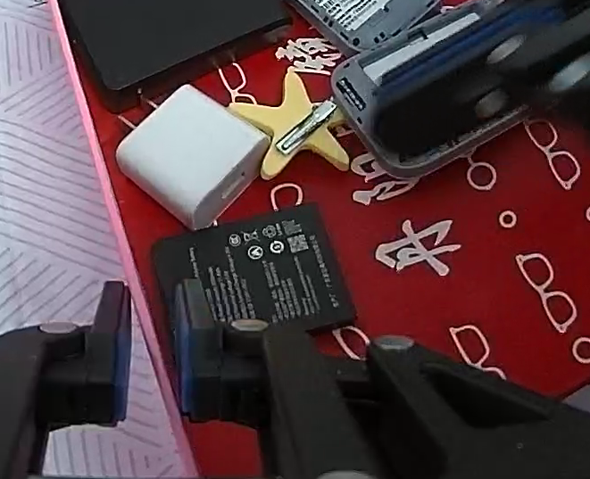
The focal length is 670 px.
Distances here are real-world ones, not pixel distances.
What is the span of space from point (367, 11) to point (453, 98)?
13.6 cm

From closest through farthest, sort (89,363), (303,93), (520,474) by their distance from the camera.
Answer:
(520,474) → (89,363) → (303,93)

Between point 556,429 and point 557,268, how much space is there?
16.9cm

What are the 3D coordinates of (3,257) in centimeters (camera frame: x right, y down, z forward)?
(-10.9, 0.9, 23.5)

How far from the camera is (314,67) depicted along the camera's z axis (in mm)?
275

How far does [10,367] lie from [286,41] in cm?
22.6

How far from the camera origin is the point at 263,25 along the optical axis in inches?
10.47

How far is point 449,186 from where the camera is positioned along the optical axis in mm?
249

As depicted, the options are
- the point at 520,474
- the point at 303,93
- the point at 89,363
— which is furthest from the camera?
the point at 303,93

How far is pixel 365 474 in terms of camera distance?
0.227 ft

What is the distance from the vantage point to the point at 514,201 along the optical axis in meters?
0.245

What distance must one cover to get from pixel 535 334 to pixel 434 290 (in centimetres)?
4.1

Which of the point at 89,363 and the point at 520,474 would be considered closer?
the point at 520,474

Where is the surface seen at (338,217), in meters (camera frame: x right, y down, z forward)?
(0.016, -0.008, 0.246)

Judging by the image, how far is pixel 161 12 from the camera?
25.9 cm

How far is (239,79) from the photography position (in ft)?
0.893

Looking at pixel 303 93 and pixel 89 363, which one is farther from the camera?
pixel 303 93

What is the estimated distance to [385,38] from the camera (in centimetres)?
26.9

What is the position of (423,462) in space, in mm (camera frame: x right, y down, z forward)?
(16, 27, 77)

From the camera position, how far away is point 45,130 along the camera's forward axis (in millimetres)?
258

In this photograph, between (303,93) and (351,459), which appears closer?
(351,459)

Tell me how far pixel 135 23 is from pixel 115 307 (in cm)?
17.4

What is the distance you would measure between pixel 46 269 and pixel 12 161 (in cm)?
5.2
